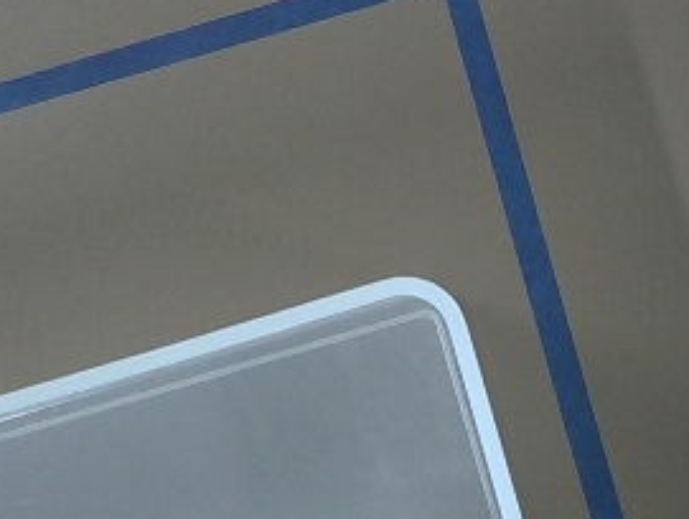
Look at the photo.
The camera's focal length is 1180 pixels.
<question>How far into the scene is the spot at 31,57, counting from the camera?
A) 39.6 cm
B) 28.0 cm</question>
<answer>A)</answer>
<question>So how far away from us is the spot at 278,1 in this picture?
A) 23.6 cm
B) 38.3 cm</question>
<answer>B)</answer>
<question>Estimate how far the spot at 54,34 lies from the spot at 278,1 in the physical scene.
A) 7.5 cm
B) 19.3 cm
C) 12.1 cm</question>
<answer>A)</answer>
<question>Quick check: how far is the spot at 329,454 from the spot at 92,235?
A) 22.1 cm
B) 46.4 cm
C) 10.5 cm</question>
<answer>C)</answer>
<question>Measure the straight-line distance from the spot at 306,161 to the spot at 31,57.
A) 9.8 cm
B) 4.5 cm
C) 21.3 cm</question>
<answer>A)</answer>
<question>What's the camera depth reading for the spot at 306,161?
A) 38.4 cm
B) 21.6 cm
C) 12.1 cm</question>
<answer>A)</answer>
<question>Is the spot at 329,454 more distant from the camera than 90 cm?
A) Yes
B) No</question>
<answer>B)</answer>
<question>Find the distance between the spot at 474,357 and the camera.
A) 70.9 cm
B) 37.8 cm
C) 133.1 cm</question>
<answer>B)</answer>
